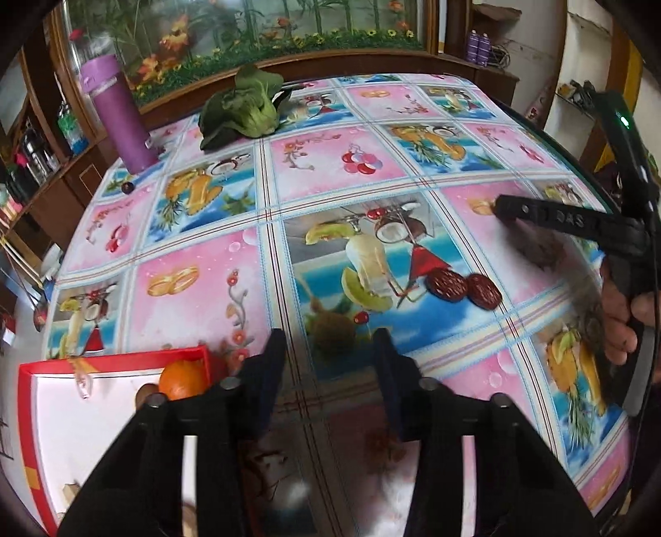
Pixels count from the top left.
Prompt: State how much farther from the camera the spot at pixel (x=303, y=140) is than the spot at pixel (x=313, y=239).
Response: By about 3.5 inches.

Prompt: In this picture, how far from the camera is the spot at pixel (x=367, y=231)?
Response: That's 7.5 inches.

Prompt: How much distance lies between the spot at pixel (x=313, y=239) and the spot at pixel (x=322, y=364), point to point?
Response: My estimate is 3.6 inches.

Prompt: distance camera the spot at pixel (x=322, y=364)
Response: It's roughly 5.5 inches from the lens.

